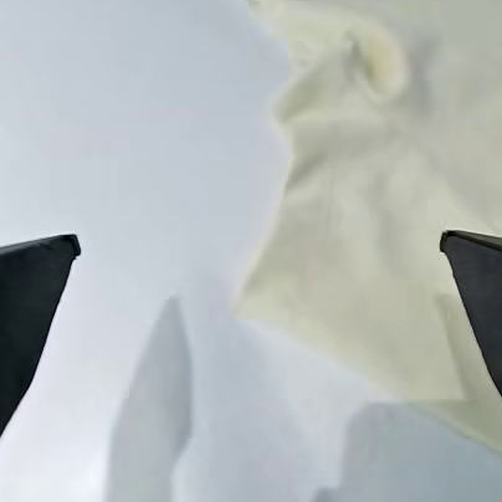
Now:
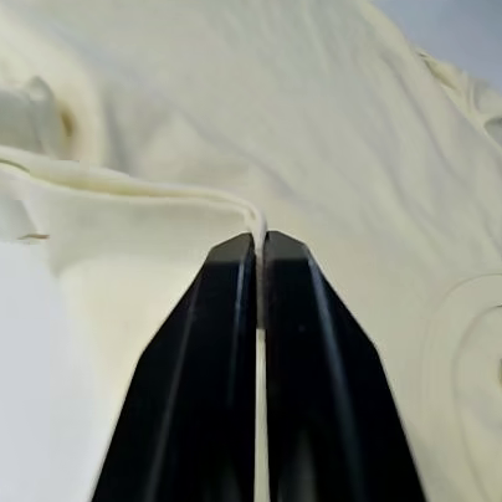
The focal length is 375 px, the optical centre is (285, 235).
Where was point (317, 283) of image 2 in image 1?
on the gripper
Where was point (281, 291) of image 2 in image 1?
on the gripper
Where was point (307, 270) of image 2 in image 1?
on the gripper
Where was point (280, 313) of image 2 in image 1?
on the gripper
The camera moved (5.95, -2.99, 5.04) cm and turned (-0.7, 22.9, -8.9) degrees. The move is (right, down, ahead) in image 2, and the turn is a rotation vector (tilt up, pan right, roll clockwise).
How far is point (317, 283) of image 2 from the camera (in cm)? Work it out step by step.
Same point in image 1: it moves with the camera, so can't triangulate
Depth: about 7.1 cm
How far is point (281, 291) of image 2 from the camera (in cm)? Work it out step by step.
Same point in image 1: it moves with the camera, so can't triangulate
Depth: about 7.0 cm
